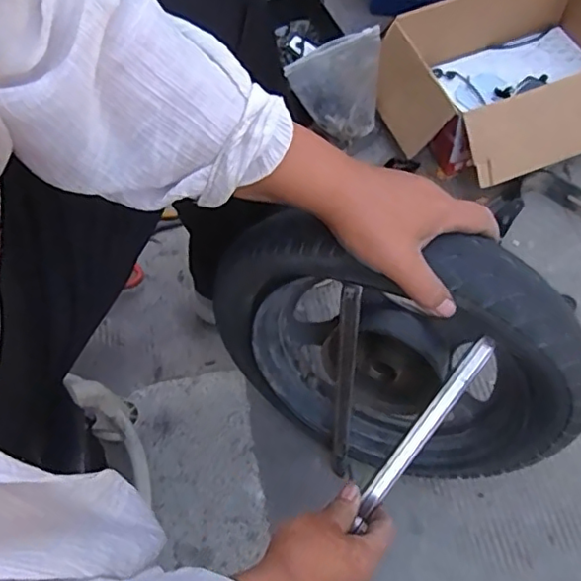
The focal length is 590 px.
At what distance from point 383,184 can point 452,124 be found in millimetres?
487

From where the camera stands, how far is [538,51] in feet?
3.181

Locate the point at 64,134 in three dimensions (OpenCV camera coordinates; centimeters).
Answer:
(-12.0, -8.3, 31.2)

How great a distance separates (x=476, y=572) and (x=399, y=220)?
1.462ft

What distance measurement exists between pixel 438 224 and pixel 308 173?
0.095 metres

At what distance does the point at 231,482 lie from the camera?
2.266 feet

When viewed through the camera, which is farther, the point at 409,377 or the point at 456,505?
the point at 456,505

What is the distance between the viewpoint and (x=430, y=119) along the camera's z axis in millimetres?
814

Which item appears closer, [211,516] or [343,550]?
[343,550]

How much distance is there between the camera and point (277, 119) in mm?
347

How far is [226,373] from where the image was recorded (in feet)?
2.446

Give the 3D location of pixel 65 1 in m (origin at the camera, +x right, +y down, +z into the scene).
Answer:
(-0.117, -0.150, 0.304)

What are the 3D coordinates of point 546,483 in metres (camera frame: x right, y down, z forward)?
(0.291, 0.219, 0.664)

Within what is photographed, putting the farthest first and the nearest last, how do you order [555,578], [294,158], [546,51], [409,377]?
[546,51] > [555,578] > [409,377] > [294,158]

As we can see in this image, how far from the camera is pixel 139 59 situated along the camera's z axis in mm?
323

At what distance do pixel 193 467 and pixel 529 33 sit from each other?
2.901ft

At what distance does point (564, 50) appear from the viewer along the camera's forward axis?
3.146ft

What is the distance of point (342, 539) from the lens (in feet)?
1.350

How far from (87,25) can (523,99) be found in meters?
0.636

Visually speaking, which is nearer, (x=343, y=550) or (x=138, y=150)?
(x=138, y=150)

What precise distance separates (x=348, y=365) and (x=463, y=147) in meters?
0.412

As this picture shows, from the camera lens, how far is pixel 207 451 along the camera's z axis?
2.329 feet

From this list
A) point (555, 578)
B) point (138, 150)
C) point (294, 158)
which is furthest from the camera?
point (555, 578)
